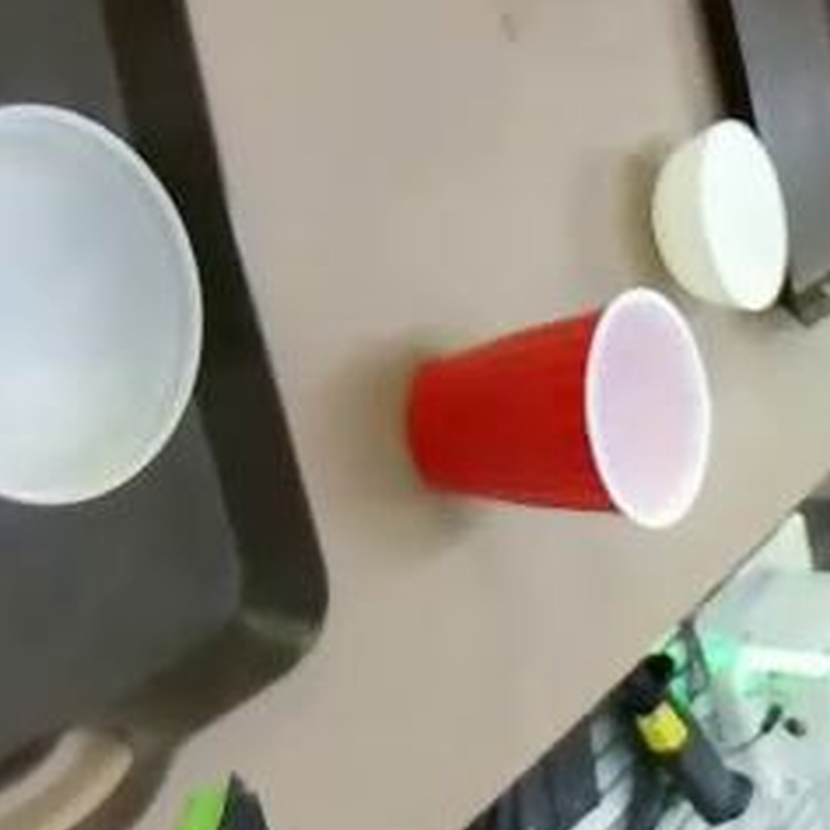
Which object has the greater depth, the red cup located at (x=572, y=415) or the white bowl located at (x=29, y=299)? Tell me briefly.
It would be the red cup.
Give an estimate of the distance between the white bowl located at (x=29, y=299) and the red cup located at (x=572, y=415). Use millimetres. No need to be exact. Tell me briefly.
Roughly 211 mm in a straight line.
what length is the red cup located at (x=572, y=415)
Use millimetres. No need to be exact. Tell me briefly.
I'd say 128 mm.
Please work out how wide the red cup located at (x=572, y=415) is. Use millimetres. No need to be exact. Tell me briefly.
Best guess: 77 mm.
